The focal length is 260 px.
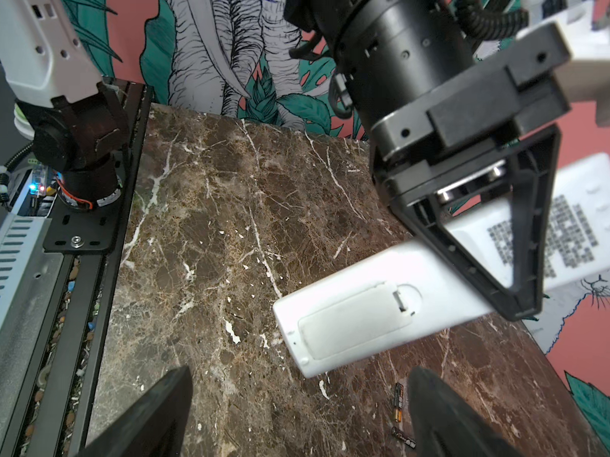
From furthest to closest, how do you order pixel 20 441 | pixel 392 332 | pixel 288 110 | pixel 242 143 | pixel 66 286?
1. pixel 288 110
2. pixel 242 143
3. pixel 66 286
4. pixel 20 441
5. pixel 392 332

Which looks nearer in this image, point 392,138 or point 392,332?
point 392,138

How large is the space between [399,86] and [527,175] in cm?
6.5

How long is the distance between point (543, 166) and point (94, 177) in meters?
0.429

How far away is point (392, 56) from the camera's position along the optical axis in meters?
0.121

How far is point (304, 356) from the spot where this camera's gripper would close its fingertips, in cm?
5.9

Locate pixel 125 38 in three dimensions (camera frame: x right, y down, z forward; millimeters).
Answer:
(-356, -352, 510)

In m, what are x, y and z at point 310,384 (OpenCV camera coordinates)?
(0.007, 0.187, 0.321)

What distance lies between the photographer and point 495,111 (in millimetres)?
95

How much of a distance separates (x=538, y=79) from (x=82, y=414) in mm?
396

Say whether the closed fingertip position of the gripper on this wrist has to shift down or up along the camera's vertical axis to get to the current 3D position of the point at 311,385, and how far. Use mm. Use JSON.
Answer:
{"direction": "down", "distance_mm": 133}

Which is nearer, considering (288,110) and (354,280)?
(354,280)

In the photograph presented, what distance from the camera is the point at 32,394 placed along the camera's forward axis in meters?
0.232

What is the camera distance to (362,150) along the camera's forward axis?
2.379ft

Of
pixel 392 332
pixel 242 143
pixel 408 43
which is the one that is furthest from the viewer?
pixel 242 143

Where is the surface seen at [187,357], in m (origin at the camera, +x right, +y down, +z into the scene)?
(-0.138, 0.142, 0.293)

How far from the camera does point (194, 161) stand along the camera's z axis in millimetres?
485

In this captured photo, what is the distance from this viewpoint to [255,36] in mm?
562

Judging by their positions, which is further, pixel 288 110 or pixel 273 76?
pixel 288 110

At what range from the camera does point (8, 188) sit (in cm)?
33.4

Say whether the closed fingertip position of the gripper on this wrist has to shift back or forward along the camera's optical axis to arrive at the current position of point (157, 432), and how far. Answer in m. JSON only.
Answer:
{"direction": "back", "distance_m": 0.023}

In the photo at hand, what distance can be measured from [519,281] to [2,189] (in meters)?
0.539

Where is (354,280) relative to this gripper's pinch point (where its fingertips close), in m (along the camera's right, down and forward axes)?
(0.031, -0.026, 0.052)

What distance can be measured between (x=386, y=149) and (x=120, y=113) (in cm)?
34.7

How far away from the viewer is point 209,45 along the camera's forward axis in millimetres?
552

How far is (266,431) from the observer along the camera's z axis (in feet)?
0.907

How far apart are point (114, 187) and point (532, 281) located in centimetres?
44.7
